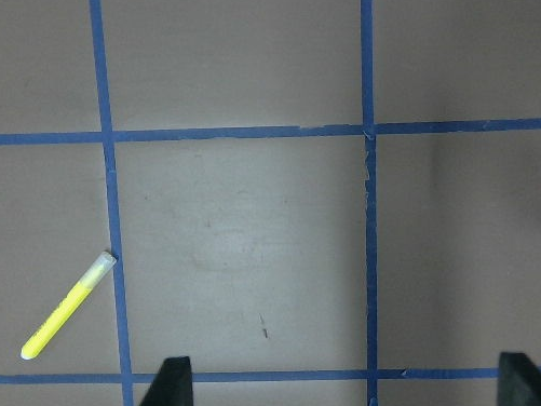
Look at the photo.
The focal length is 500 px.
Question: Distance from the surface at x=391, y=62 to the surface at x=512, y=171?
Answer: About 14.9 cm, straight-line.

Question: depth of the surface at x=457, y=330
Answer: It's 47.4 cm away.

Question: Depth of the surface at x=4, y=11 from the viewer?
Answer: I'd estimate 45.8 cm.

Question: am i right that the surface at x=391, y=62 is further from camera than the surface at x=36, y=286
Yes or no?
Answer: no

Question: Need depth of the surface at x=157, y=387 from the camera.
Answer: The surface at x=157, y=387 sits about 13.0 cm away.

